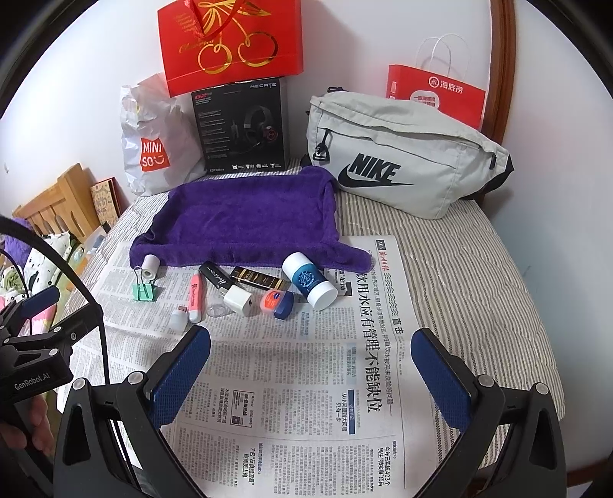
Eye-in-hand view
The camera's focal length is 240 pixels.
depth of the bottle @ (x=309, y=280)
The depth is 27.7 cm.

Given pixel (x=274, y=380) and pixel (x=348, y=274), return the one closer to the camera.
Pixel (x=274, y=380) is in front.

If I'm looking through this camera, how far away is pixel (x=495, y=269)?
Approximately 32.4 cm.

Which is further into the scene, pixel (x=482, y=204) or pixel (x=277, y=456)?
Pixel (x=482, y=204) is the more distant one.

